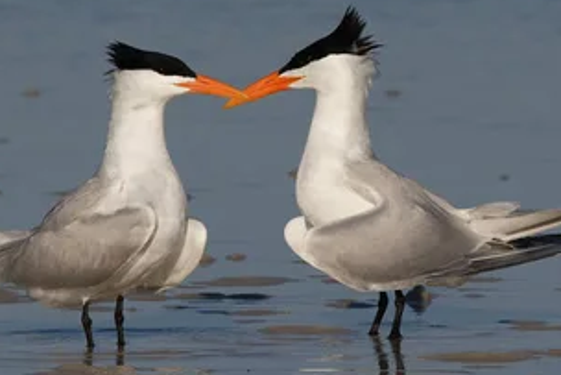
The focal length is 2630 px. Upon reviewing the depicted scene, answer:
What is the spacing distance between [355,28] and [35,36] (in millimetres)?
9282

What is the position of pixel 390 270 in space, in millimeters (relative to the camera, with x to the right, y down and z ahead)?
(469, 355, 11221)

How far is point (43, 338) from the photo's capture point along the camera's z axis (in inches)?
450

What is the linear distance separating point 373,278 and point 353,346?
0.31 metres

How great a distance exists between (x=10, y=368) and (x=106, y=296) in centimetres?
84

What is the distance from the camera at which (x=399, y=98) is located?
17.6 m

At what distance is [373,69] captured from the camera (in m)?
12.0

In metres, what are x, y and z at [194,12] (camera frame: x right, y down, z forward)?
(-0.72, -1.48, 22.11)

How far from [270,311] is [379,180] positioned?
0.81m

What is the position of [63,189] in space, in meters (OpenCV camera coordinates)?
(-1.21, 0.01, 14.63)

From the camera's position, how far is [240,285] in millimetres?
12424

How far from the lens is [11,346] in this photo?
11.1 metres

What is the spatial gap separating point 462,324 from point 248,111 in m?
5.94

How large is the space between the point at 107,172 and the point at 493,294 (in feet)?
7.03

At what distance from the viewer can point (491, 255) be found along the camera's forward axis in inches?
445

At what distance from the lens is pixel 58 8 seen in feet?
74.5

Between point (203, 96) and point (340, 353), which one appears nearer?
point (340, 353)

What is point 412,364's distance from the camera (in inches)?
422

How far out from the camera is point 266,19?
21.5 metres

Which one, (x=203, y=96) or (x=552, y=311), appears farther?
(x=203, y=96)
